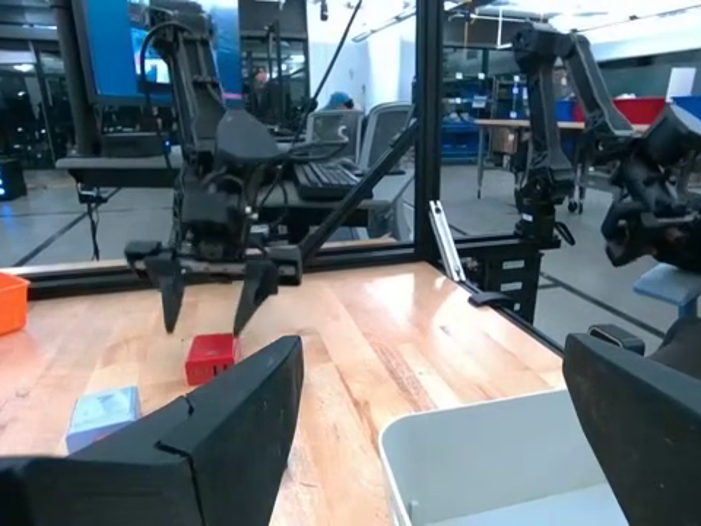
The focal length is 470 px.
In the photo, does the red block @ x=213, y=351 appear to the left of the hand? Yes.
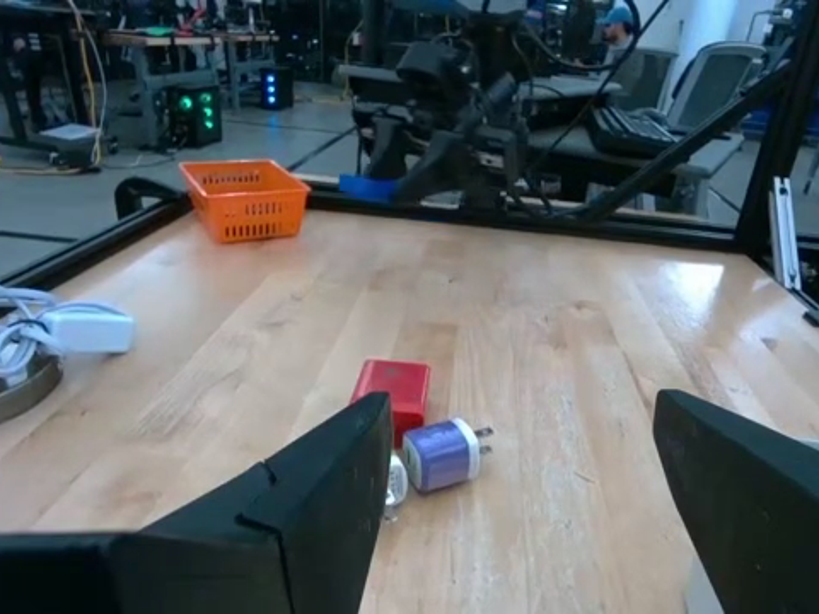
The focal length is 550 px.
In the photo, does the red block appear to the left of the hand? Yes.
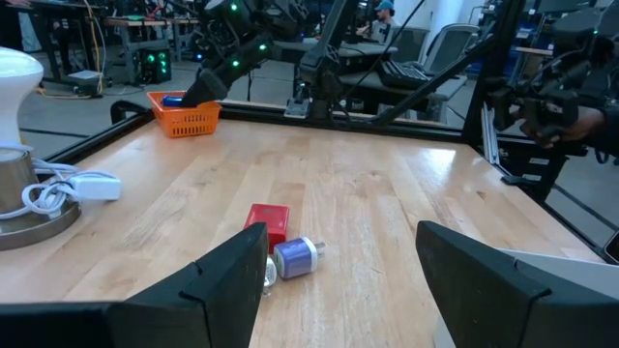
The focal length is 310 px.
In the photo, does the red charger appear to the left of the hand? Yes.
